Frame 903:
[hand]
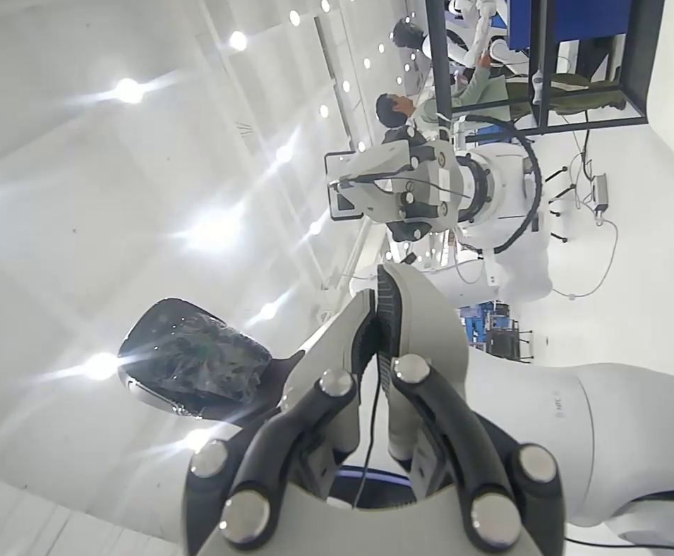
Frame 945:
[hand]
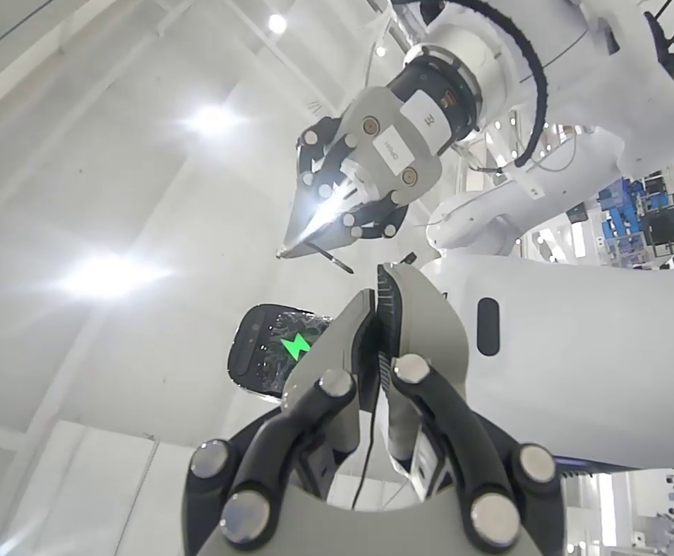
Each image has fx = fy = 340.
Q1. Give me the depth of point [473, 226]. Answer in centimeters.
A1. about 53.5 cm

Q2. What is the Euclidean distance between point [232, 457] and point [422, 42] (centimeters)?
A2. about 25.4 cm

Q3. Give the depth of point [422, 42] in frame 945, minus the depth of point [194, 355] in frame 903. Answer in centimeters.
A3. -31.1 cm

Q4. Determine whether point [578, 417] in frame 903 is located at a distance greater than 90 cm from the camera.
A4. no

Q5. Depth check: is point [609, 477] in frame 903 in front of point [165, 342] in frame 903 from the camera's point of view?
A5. yes

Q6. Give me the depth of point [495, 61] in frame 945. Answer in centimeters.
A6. about 20.7 cm

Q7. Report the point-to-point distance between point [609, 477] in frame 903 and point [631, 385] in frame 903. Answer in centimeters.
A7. about 13.8 cm

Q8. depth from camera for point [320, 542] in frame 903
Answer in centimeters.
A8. about 5.4 cm

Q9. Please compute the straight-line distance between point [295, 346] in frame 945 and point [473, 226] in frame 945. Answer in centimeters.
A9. about 34.6 cm

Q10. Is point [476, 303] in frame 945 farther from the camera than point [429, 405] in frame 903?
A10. yes

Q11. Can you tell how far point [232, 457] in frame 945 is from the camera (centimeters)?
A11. about 7.4 cm

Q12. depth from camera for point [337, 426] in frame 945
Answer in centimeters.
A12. about 8.5 cm

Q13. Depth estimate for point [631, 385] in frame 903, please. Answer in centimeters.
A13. about 41.7 cm

